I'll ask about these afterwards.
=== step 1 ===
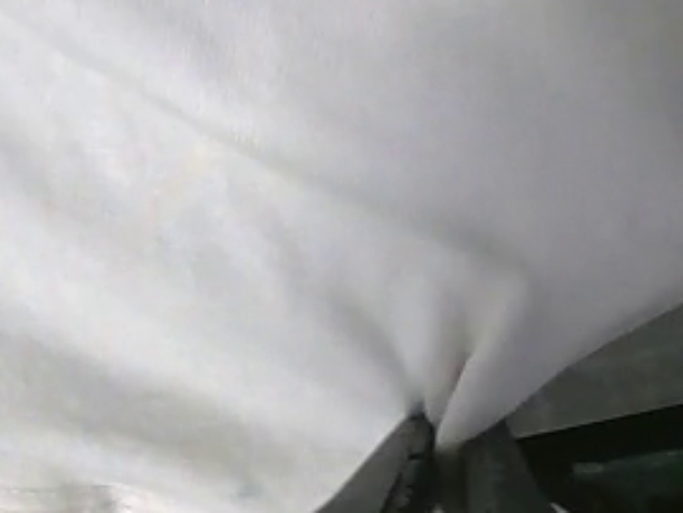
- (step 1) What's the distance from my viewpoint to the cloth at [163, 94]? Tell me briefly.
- Roughly 11.8 cm.
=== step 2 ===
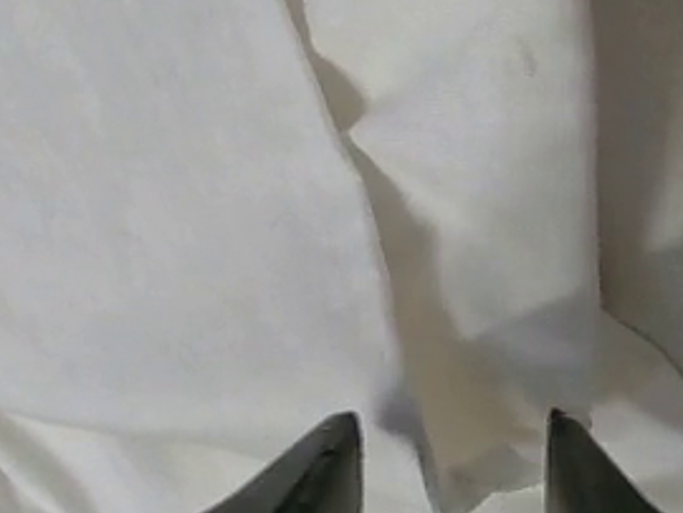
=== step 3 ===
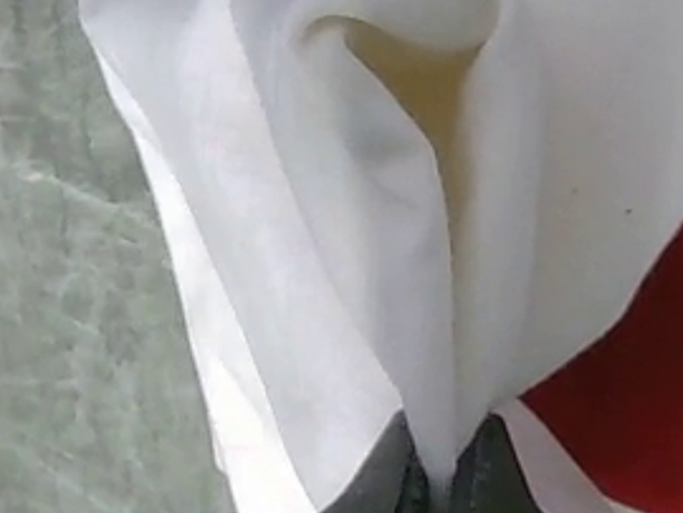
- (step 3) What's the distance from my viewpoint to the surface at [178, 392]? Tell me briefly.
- Around 37.6 cm.
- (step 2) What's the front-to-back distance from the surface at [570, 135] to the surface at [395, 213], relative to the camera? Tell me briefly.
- About 2.8 cm.
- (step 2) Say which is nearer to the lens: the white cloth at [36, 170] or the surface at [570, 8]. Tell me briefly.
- The surface at [570, 8], by the look of it.
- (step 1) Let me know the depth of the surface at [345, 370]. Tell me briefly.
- Its depth is about 13.8 cm.
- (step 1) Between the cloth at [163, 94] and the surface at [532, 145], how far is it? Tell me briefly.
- It comes to 4.2 cm.
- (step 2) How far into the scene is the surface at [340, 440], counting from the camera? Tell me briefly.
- Approximately 13.5 cm.
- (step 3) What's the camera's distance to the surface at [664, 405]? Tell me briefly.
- Close to 28.3 cm.
